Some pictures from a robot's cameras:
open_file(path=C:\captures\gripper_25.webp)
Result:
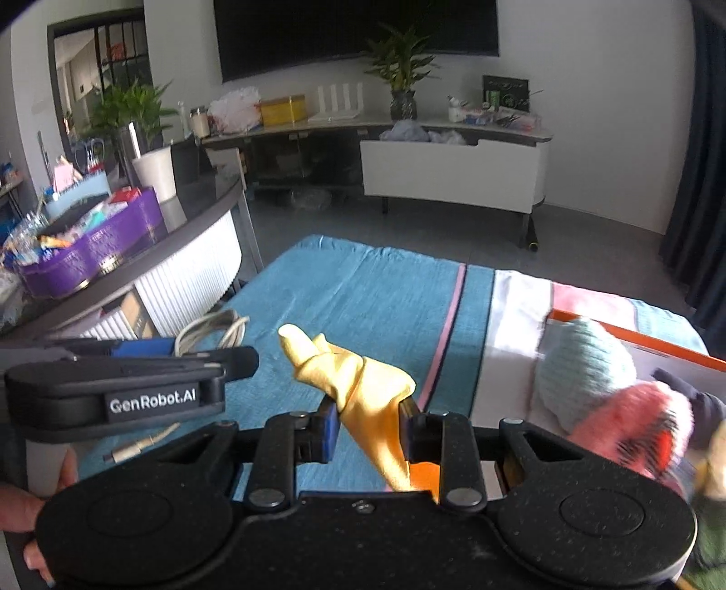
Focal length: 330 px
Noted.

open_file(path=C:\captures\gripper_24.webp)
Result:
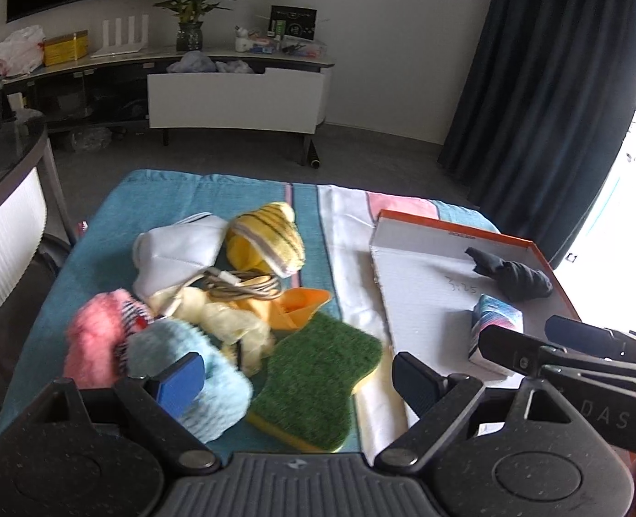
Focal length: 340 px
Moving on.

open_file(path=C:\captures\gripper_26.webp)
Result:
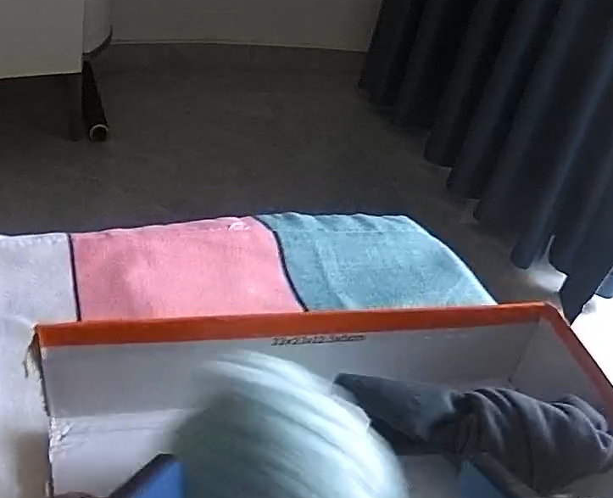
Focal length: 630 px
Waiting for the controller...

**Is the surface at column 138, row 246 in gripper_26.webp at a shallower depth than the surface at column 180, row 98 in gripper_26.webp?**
Yes

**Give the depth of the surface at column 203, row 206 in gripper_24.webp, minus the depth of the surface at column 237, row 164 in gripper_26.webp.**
-73.7 cm

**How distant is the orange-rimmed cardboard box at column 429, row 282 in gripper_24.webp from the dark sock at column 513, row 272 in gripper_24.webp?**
9.2 cm

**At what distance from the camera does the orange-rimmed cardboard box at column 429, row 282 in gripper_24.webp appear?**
31.7 cm

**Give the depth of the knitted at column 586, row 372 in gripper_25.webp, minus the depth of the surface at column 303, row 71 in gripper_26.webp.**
-125.7 cm

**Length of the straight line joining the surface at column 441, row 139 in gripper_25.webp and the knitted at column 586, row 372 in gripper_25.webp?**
102.8 cm

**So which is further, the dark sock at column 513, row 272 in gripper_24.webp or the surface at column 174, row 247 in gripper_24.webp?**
The dark sock at column 513, row 272 in gripper_24.webp

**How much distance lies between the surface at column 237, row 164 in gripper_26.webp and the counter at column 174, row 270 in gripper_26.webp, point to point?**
83.5 cm

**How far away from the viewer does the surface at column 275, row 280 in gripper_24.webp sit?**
25.8 cm

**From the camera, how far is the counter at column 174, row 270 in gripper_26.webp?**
28.6 cm

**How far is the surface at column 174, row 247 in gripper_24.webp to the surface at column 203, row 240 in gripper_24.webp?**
2.4 cm

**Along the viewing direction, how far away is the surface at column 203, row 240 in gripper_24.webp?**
25.9 cm

